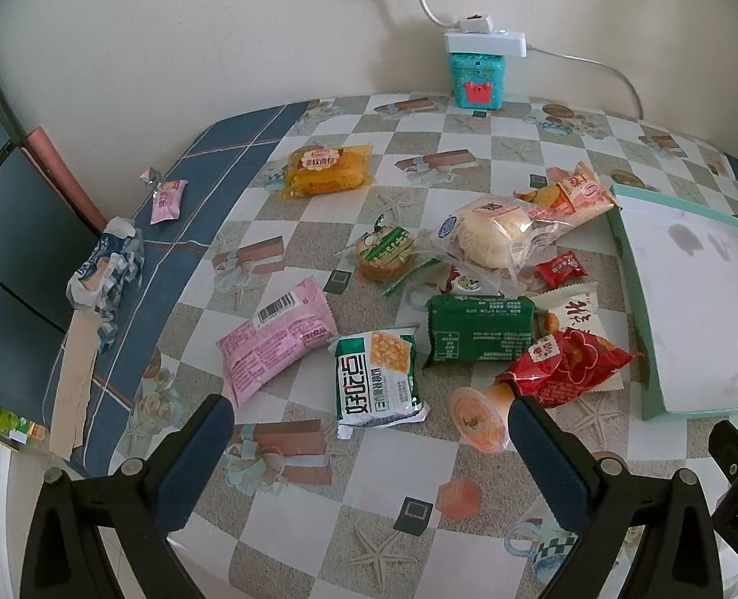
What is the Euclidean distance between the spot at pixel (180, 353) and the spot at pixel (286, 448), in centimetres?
Around 15.7 centimetres, point to point.
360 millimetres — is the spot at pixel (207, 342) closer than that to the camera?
yep
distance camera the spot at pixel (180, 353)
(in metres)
The camera is 0.288 metres from the spot at pixel (180, 353).
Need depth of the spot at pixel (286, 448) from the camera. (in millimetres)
Looks like 221 millimetres.
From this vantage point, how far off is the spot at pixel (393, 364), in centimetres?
Maybe 21.4 centimetres.
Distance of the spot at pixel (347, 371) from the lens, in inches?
Estimated at 8.5 inches.
